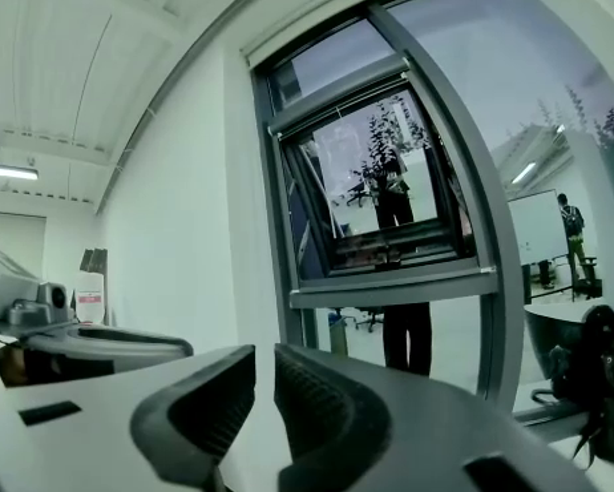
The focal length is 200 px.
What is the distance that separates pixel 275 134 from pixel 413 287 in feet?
2.940

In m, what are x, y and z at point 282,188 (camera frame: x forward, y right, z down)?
(0.893, -0.107, -0.264)

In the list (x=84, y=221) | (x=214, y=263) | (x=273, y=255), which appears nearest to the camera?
(x=214, y=263)

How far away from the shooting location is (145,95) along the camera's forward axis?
1.091 meters

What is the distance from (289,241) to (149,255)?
91.3 cm

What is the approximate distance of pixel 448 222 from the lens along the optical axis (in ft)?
2.041

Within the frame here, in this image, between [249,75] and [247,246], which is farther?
[249,75]

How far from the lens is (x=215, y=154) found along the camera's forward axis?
72.4 cm

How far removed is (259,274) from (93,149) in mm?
2764

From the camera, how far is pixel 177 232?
835 millimetres

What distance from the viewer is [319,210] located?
85.3cm

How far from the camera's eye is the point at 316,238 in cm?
83.8

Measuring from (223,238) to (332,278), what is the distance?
434 mm

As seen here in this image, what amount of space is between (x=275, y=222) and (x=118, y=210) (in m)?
2.092

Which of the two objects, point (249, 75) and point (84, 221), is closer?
point (249, 75)

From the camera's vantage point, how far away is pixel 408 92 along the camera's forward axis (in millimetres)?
684

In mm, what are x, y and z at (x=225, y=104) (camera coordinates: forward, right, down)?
(748, -342, -650)

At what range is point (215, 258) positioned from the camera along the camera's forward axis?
0.677 meters

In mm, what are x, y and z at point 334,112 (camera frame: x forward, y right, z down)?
(804, 139, -581)

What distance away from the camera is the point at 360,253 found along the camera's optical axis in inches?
30.15

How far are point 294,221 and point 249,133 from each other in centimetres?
48.5

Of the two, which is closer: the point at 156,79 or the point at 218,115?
the point at 218,115

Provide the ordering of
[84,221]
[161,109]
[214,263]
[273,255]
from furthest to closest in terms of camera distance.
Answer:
[84,221] → [161,109] → [273,255] → [214,263]
